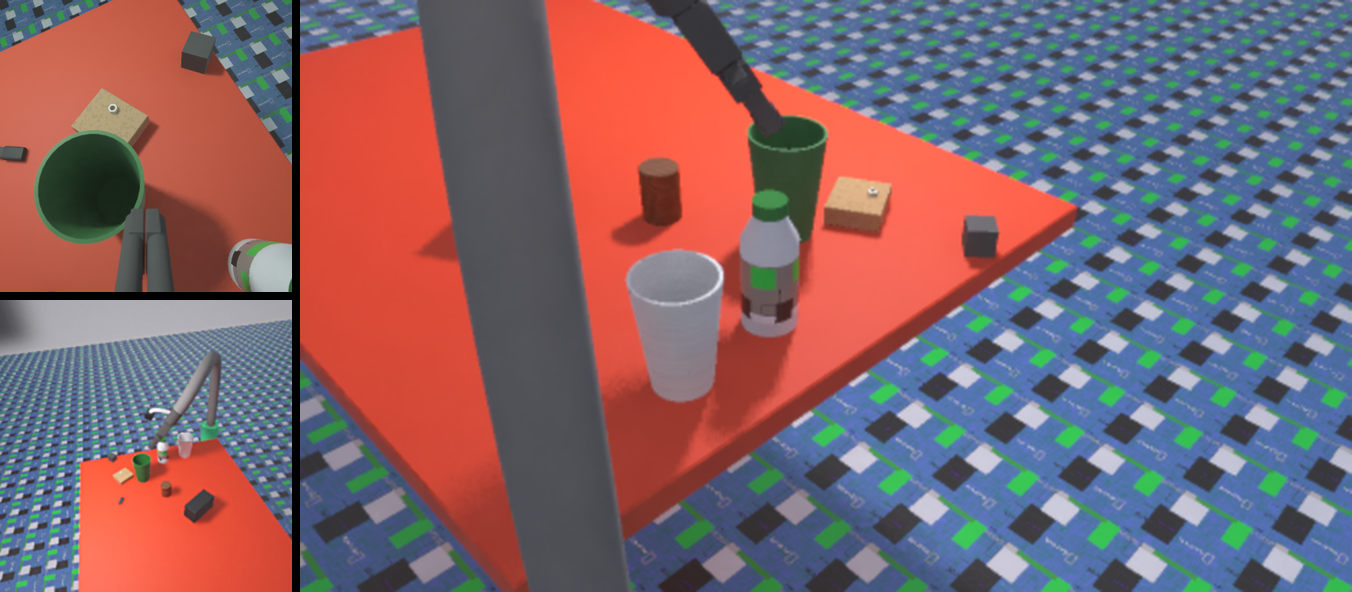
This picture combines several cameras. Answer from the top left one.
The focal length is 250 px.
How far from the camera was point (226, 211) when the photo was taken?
0.870 feet

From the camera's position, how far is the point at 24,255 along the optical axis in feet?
0.90

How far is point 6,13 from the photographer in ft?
4.10

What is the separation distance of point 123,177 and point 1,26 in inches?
52.25

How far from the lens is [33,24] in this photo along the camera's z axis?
1207 millimetres

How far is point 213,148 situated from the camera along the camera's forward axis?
0.29 m

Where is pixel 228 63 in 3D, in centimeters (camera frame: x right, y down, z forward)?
(33.9, -33.9, 102.6)

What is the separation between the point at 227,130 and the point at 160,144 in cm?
8.0

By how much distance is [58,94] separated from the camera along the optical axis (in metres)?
0.33

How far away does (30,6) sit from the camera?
124.6 cm

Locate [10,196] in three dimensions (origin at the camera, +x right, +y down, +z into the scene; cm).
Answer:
(-16.2, 6.1, 29.5)

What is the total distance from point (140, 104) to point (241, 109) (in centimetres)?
12.2

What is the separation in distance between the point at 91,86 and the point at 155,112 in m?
0.10

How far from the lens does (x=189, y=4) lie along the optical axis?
1140 mm

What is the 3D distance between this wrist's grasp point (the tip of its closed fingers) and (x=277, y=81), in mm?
1031

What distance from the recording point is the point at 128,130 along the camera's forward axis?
282mm

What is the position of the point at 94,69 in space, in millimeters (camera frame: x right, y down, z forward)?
(-71, -104, 338)

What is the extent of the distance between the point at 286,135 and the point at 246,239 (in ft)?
2.58

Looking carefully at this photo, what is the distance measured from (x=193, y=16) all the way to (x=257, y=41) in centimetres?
29.9
